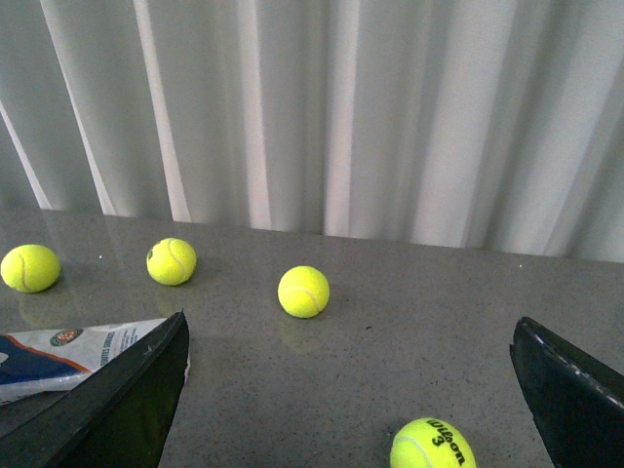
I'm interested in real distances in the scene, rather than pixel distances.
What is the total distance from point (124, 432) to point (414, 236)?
680mm

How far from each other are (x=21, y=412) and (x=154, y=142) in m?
0.458

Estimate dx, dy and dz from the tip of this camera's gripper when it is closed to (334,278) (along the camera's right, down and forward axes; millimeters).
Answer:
(27, 39, 502)

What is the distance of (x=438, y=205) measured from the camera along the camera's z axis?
0.667 metres

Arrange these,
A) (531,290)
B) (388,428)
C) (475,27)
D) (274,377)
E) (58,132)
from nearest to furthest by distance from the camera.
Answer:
1. (388,428)
2. (274,377)
3. (475,27)
4. (531,290)
5. (58,132)

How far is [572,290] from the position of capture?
59.2 cm

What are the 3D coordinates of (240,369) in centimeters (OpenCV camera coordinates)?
(-8.3, 15.0, 44.5)

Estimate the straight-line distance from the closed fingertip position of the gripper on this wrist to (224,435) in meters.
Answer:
0.336

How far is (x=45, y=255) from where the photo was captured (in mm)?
545

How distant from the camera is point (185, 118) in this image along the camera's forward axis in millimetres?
637

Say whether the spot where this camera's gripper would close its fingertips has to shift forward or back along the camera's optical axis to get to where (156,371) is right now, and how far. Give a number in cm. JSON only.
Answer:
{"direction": "back", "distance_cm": 1.8}

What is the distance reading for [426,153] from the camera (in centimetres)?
62.8

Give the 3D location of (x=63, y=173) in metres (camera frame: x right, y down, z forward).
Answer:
(-0.480, -0.127, 0.744)

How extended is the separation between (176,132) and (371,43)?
0.339 m

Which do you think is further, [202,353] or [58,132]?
[58,132]

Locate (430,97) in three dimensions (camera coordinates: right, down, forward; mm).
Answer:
(178, -213, 582)

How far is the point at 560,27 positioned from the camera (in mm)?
518

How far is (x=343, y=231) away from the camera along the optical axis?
2.346 feet

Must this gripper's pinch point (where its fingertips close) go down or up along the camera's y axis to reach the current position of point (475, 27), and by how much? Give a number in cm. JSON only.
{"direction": "up", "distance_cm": 30.6}

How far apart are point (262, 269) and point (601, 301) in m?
0.512

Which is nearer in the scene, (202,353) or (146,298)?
(202,353)

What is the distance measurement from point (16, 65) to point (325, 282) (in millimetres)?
613

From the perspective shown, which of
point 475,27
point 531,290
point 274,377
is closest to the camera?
point 274,377

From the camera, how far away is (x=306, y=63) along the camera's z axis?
1.913 ft

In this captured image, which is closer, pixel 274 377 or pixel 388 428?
pixel 388 428

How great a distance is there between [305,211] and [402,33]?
331mm

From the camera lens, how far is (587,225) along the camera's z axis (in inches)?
26.24
